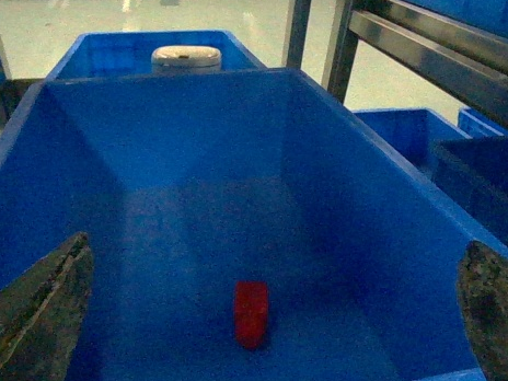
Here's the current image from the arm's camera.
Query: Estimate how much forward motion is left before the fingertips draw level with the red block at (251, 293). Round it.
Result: 21 cm
